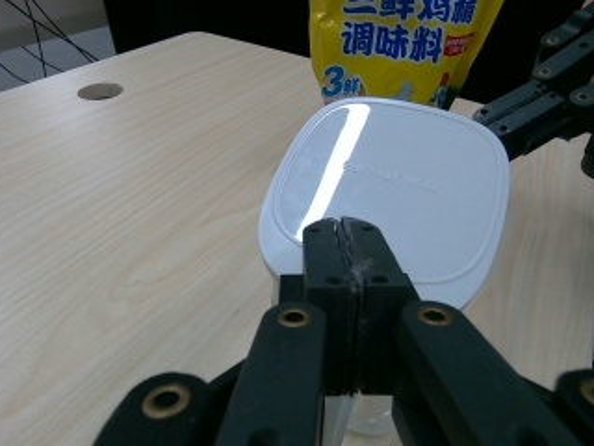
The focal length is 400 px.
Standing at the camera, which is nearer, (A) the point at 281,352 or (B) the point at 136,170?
(A) the point at 281,352

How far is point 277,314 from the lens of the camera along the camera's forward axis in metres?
0.074

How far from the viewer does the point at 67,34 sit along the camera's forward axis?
5.195 ft

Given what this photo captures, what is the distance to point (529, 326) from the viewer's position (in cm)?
24.2

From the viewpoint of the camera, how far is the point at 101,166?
1.147 ft

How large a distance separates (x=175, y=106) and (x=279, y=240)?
14.52 inches

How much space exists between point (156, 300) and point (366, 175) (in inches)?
6.52

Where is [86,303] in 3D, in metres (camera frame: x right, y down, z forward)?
(-0.125, 0.048, 0.241)

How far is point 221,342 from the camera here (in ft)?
0.741

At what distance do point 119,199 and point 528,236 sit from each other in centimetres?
31.7

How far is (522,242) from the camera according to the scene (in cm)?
30.0

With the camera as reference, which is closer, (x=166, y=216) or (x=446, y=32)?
(x=446, y=32)

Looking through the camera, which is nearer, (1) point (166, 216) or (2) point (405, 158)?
(2) point (405, 158)

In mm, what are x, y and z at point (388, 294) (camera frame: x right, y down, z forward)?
(18, 14, 78)

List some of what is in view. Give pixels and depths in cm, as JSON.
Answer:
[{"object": "pouch", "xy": [396, 43], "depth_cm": 26.5}]

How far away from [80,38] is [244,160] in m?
1.577

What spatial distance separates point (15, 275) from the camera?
0.836ft

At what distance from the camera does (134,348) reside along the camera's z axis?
0.725ft
